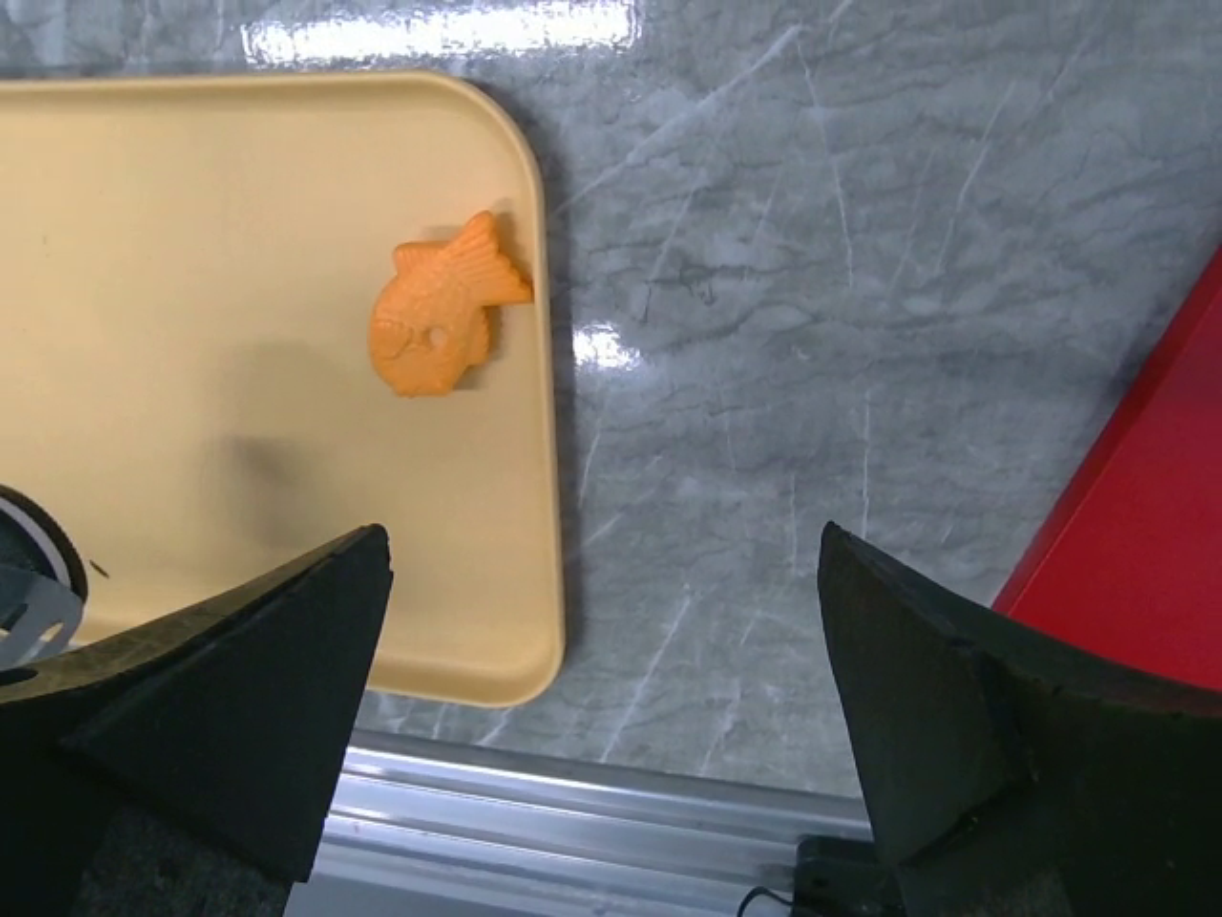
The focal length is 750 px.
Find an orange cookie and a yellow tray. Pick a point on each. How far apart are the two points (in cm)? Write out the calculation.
Orange cookie: pixel (430, 319), depth ~ 22.5 cm
Yellow tray: pixel (201, 230), depth ~ 24.6 cm
Gap in the image plane ~ 8.8 cm
Depth gap = 24.6 - 22.5 = 2.1 cm
Straight-line distance = sqrt(gap in the image plane**2 + depth gap**2) = sqrt(8.8**2 + 2.1**2) = 9.0 cm
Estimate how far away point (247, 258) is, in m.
0.247
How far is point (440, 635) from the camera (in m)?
0.295
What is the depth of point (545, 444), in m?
0.241
